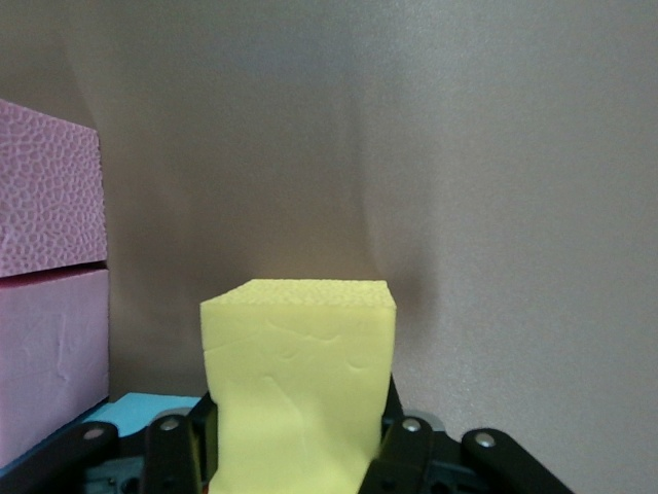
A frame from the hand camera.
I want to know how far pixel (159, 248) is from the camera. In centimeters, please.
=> 18.3
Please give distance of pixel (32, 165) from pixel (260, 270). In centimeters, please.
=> 9.5
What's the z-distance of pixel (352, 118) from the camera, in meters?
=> 0.170
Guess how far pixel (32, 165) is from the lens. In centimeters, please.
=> 14.6
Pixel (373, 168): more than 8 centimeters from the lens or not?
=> yes
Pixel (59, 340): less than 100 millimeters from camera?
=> no
